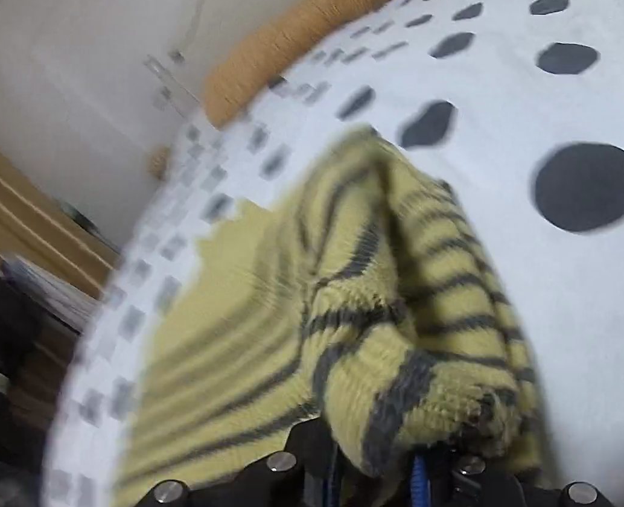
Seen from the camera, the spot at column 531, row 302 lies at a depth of 0.147 meters.
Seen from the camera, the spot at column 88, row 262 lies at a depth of 1.917 meters.
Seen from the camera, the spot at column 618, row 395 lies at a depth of 0.097 meters.
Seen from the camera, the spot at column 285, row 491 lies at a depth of 0.071 meters.
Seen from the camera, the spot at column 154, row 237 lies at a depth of 0.925 meters.
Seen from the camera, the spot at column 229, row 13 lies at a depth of 1.600 meters.
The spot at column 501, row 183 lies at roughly 0.206 meters from the camera.
